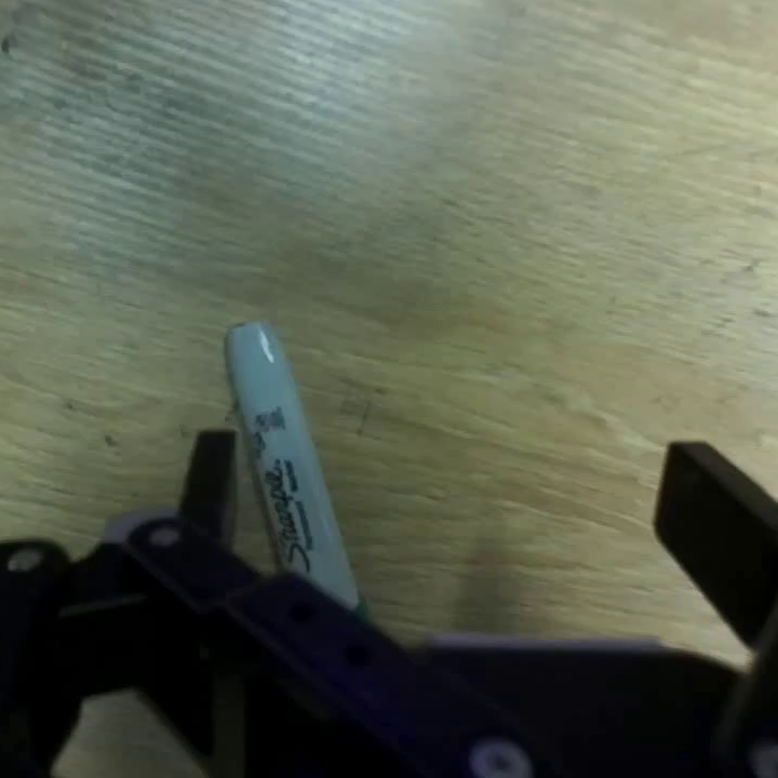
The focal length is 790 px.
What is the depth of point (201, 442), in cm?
14.9
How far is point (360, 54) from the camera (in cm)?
23.7
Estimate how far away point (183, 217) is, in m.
0.236
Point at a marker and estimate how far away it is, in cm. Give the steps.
Pixel: (308, 547)
Edges: (256, 483), (317, 464)
Span in pixels = sqrt((317 - 256)**2 + (483 - 464)**2) = 64 px
Physical span ~ 1.8 cm
Depth = focal length * physical span / span in pixels = 790 * 1.8 / 64 = 22.2 cm
